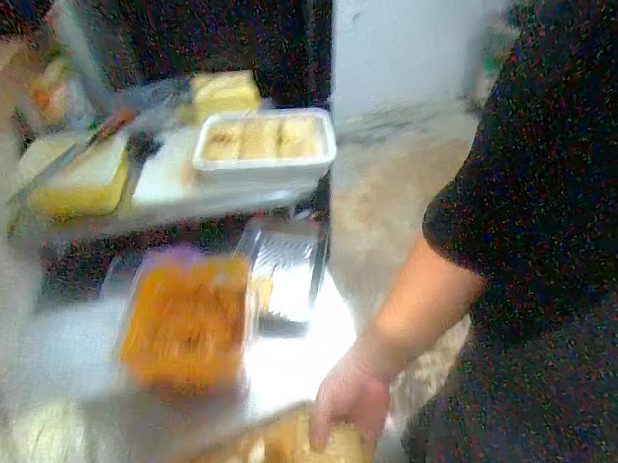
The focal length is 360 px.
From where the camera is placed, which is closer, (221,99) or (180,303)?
(180,303)

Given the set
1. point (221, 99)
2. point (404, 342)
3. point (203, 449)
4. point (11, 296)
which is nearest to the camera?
point (404, 342)

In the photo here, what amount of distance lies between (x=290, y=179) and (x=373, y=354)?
0.412 metres

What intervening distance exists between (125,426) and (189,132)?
58.5 cm

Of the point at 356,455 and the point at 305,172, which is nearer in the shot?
the point at 356,455

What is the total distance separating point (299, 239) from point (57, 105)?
2.046ft

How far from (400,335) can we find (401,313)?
0.026m

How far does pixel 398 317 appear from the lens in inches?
17.22

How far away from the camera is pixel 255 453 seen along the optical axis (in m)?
0.503

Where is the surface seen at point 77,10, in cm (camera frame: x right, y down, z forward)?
(-45.4, -43.3, 69.6)

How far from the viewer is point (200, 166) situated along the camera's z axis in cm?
69.7

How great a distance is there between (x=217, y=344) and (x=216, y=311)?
5.3 centimetres

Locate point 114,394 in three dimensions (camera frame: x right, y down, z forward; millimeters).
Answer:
(-316, 265, 580)

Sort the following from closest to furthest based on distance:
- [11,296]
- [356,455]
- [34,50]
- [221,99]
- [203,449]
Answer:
[356,455] → [203,449] → [11,296] → [34,50] → [221,99]

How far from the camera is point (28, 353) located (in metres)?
0.623

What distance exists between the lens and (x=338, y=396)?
0.422m

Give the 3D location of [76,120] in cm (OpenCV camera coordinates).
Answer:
(-50.8, -24.4, 77.8)

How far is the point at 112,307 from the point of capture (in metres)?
0.706

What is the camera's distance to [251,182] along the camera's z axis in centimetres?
72.6

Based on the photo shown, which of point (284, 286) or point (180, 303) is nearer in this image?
point (180, 303)

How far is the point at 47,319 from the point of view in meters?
0.659

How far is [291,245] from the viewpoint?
79.8 centimetres

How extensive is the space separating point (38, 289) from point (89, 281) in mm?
81
